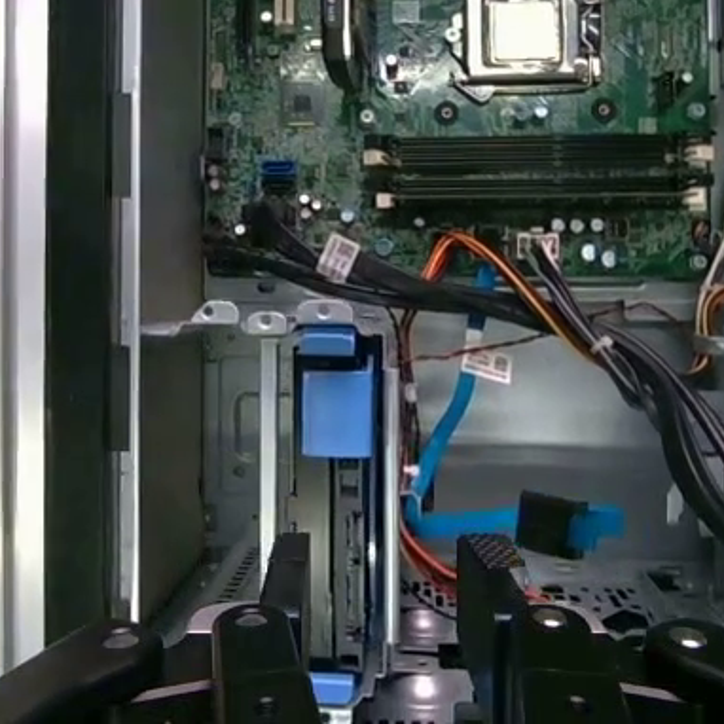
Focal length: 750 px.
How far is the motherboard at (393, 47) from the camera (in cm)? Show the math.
Physical size ≈ 24.7 cm
Endpoints: (207, 47), (709, 47)
Apparent size = 709 - 207 = 502 px
Depth = focal length × physical size / apparent size = 750 × 24.7 / 502 = 36.9 cm
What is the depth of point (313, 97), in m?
0.38
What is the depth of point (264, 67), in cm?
38.0
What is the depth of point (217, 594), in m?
0.32
